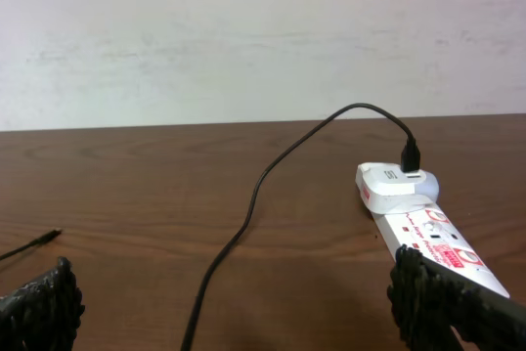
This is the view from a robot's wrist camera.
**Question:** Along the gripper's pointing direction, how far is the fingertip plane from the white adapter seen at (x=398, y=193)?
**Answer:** 203 millimeters in the pointing direction.

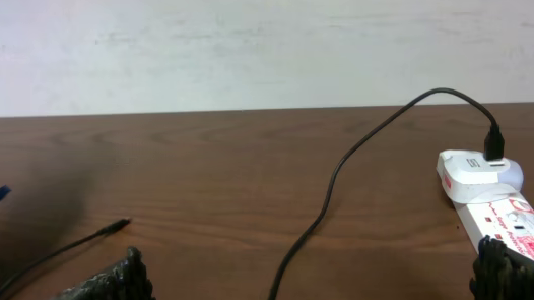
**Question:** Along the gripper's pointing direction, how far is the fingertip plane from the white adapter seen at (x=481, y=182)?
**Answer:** 203 millimeters in the pointing direction.

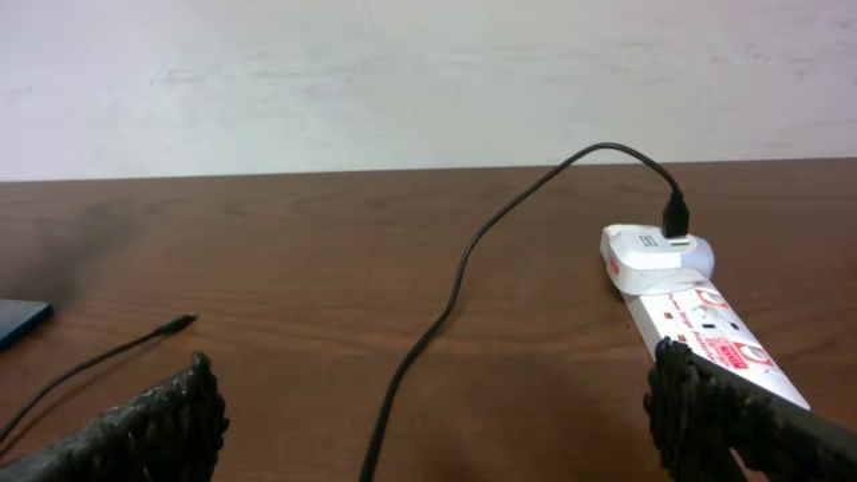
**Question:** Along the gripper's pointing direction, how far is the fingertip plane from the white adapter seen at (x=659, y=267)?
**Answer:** 203 millimeters in the pointing direction.

